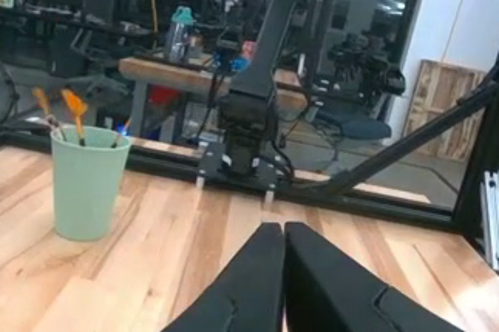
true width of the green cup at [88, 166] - 66 mm
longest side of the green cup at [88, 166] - 122 mm
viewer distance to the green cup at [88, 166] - 493 mm
